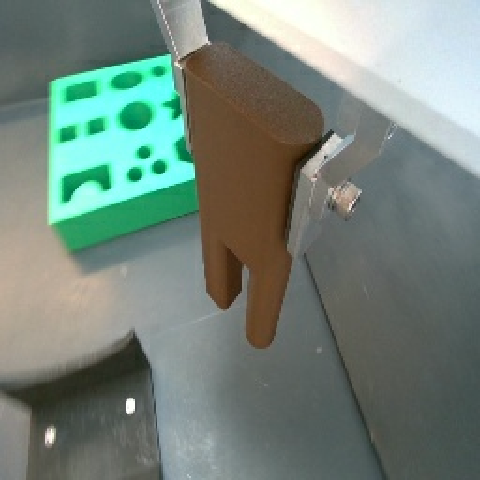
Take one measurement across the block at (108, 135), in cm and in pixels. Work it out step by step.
Physical size ≈ 22.7 cm
Edges: (95, 72), (129, 231)
Size in pixels = √((129 - 95)² + (231 - 72)²) = 163 px
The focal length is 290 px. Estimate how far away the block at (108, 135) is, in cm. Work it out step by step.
Distance = focal length × physical size / size in pixels = 290 × 22.7 / 163 = 40.4 cm
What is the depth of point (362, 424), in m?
0.301
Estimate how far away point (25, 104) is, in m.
0.511
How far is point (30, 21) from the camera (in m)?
0.455
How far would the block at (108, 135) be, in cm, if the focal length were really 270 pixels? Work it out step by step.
Distance = focal length × physical size / size in pixels = 270 × 22.7 / 163 = 37.6 cm
